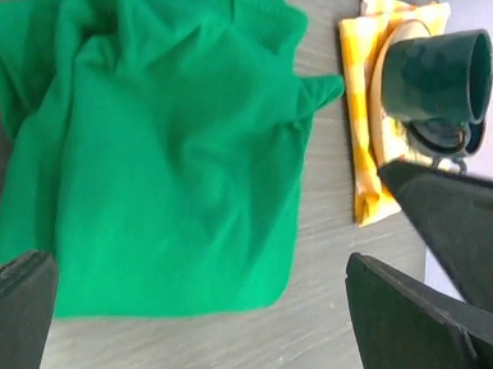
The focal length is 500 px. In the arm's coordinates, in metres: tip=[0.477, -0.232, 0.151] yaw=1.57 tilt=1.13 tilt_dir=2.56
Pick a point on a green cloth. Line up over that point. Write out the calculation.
Green cloth: at (155, 107)
Going straight down, the gripper lands at: (10, 238)
Gap right in the image ≈ 0.057 m
Gap up in the image ≈ 0.061 m
Image right, in the arm's axes = (cos(yaw), sin(yaw)) = (cos(1.57), sin(1.57)) = (0.001, 1.000)
Image up, in the arm's axes = (-sin(yaw), cos(yaw)) = (-1.000, 0.001)
Move = gap right × image right + gap up × image up = 0.057 × (0.001, 1.000) + 0.061 × (-1.000, 0.001) = (-0.061, 0.057) m
Goal = tip + move = (0.477, -0.232) + (-0.061, 0.057) = (0.416, -0.175) m
Distance to move = √((-0.061)² + 0.057²) = 0.083 m
Already lined up (within 0.02 m)? 0.083 ≥ 0.02, so no
